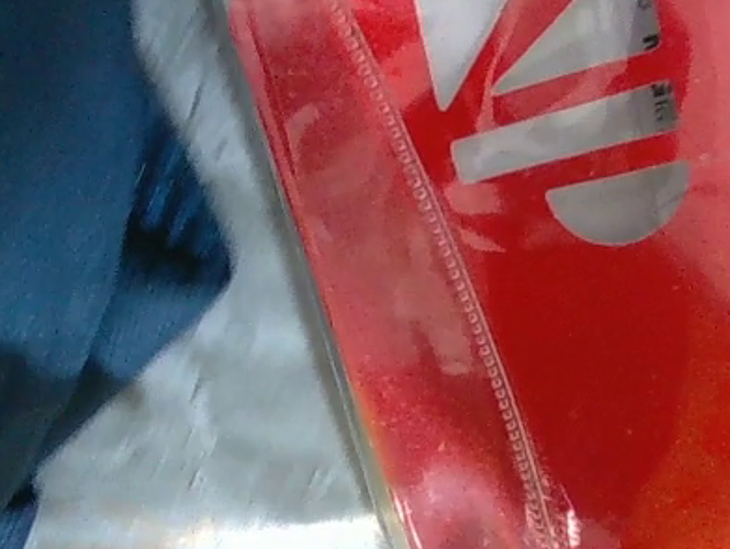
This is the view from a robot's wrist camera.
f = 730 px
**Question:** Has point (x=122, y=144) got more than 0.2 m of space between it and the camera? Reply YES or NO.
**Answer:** NO.

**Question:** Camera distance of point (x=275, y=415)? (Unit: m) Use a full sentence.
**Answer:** Relative to the camera, point (x=275, y=415) sits at a depth of 0.102 m.

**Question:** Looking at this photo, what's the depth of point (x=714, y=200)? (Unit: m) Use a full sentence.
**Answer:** The z-distance from the camera to point (x=714, y=200) is 0.082 m.

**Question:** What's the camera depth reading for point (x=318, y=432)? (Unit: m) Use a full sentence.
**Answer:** The z-distance from the camera to point (x=318, y=432) is 0.101 m.

